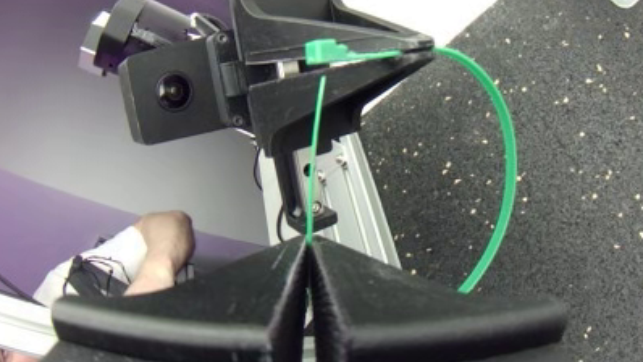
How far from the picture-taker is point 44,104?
4.211ft

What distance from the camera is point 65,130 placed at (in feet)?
4.35

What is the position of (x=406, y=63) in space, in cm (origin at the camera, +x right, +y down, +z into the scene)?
(2.4, -3.2, 9.7)

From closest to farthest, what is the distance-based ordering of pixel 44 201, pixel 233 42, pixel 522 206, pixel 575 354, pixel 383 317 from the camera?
pixel 383 317 < pixel 233 42 < pixel 575 354 < pixel 522 206 < pixel 44 201

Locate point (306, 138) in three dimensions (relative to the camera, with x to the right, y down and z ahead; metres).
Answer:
(-0.007, -0.019, 0.160)

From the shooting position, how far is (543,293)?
271 millimetres

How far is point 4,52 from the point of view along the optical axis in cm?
116.4

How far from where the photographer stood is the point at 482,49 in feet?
1.25

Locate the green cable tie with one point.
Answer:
(514,157)

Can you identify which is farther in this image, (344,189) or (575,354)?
(344,189)

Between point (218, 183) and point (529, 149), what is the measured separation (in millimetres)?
1681

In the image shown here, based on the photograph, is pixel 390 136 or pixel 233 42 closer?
pixel 233 42

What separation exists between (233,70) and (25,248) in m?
1.45

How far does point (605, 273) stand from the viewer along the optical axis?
23.3cm

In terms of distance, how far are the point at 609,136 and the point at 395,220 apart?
0.831ft

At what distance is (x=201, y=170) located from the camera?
1.79m

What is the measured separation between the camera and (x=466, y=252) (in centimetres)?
34.3

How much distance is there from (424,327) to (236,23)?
0.14m
